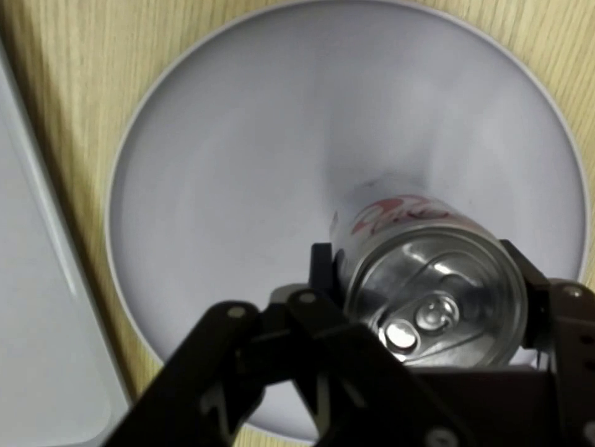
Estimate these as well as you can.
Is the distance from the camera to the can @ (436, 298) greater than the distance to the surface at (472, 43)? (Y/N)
N.
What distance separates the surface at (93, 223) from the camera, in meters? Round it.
0.28 meters.
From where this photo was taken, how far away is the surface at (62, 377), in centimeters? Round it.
31 centimeters.
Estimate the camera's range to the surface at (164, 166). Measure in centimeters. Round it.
25 centimeters.
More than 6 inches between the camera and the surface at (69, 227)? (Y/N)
Y.
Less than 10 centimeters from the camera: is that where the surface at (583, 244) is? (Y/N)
N.
